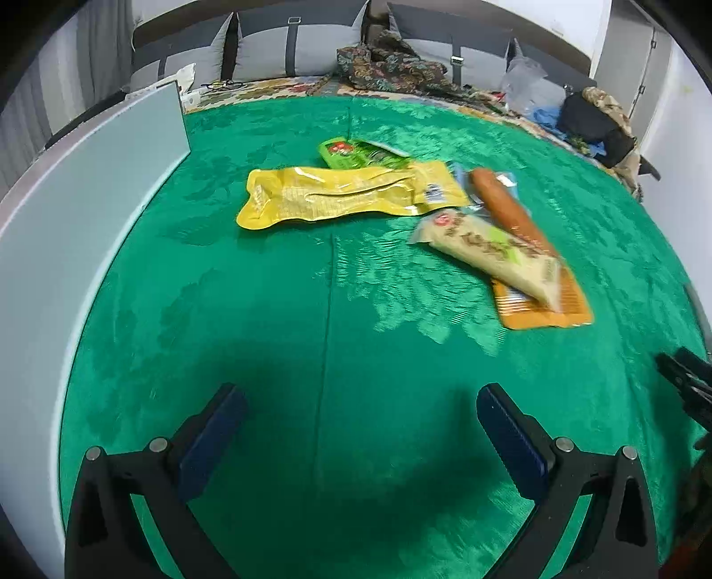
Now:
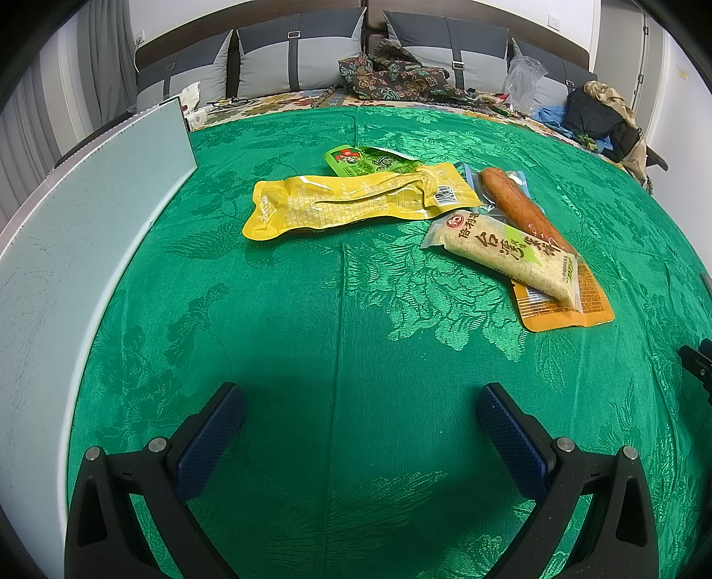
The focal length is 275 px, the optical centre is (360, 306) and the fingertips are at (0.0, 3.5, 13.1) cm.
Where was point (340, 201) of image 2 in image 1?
[332, 194]
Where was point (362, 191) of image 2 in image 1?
[353, 185]
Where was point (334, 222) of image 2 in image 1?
[326, 215]
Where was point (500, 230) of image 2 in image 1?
[485, 231]
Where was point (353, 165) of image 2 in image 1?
[346, 157]
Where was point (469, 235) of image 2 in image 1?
[455, 234]
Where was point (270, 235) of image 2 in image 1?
[263, 224]
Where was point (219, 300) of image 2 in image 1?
[211, 286]
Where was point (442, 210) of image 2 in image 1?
[431, 208]
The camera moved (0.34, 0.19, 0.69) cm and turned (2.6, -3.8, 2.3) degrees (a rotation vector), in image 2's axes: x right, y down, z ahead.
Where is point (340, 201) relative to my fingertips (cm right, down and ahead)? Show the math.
Same point in image 1: (332, 194)
Lens distortion: small
With the camera's turn undone = (332, 194) rotated by (-2.6, 3.8, -2.3) degrees = (347, 210)
Shift in y = 210 − 201 = 9 px, too small to triangulate
Depth by eye ≈ 16.7 cm
Right of the camera ≈ -1.3 cm
Down from the camera ≈ -6.8 cm
From the fingertips = (right, down, depth) − fingertips = (-1.3, -6.8, 16.7) − (0.0, 3.5, 13.1) = (-1.3, -10.3, 3.6) cm
Would the fingertips close on that exact spot? no
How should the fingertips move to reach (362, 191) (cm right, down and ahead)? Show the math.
Same point in image 1: (353, 185)
Lens distortion: small
With the camera's turn undone = (353, 185) rotated by (-2.6, 3.8, -2.3) degrees = (367, 200)
Shift in y = 200 − 191 = 9 px, too small to triangulate
Depth by eye ≈ 17.6 cm
Right of the camera ≈ 0.1 cm
Down from the camera ≈ -7.9 cm
From the fingertips = (right, down, depth) − fingertips = (0.1, -7.9, 17.6) − (0.0, 3.5, 13.1) = (0.1, -11.4, 4.5) cm
Would the fingertips close on that exact spot? no
